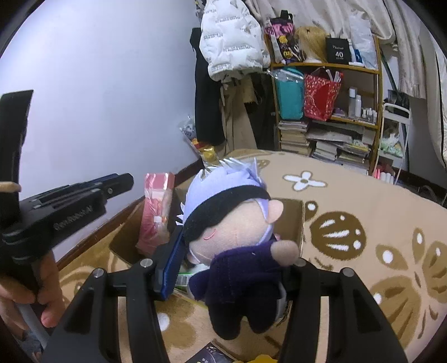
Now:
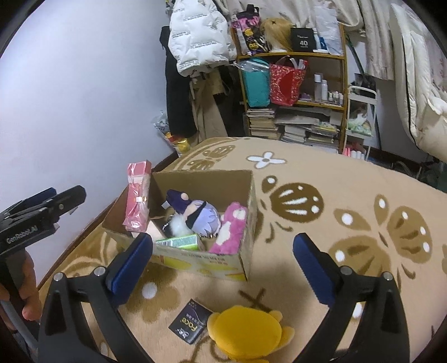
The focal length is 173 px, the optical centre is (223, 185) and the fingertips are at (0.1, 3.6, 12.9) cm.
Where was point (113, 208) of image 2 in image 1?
[125, 226]
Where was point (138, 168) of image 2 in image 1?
[158, 180]
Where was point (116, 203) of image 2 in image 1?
[128, 221]
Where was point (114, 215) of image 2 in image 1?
[123, 237]
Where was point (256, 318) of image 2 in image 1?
out of view
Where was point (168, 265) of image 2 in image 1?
[184, 299]
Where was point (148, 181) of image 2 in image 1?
[170, 197]
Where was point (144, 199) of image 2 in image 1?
[164, 219]
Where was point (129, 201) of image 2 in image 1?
[144, 220]
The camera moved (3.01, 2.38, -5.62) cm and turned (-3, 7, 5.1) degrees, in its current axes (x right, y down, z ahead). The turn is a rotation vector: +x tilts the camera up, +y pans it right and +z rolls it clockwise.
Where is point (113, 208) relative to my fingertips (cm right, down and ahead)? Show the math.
In image 1: (125, 226)
Lens distortion: too large to triangulate
Depth ~ 27.0 cm
Right of the camera ~ -20.2 cm
Down from the camera ~ 4.2 cm
Offset = (right, down, depth) - fingertips = (-20.2, 4.2, 27.0) - (0.1, 3.6, 12.9) = (-20.3, 0.6, 14.1) cm
Between the fingers? no
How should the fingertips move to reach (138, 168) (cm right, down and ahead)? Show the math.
In image 1: (158, 180)
Lens distortion: too large to triangulate
Depth ~ 30.6 cm
Right of the camera ~ -16.6 cm
Down from the camera ~ -3.3 cm
Offset = (right, down, depth) - fingertips = (-16.6, -3.3, 30.6) - (0.1, 3.6, 12.9) = (-16.7, -6.9, 17.7) cm
Between the fingers? no
